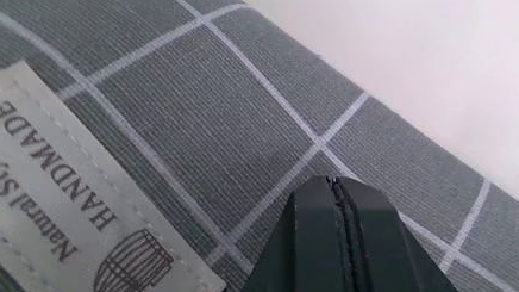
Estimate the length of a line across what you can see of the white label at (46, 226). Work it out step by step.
Actual size: about 2.6 cm
Endpoints: (4, 267), (115, 162)
Size in the image = sqrt((115 - 4)^2 + (267 - 162)^2) = 153 px
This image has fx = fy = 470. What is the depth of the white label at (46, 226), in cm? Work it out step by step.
Distance = focal length * actual size / size in the image = 470 * 2.6 / 153 = 8.0 cm
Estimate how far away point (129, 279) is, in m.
0.082
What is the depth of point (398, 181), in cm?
11.2
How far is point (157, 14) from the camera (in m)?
0.110
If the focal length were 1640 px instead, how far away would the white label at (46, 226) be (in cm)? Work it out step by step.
Distance = focal length * actual size / size in the image = 1640 * 2.6 / 153 = 27.9 cm
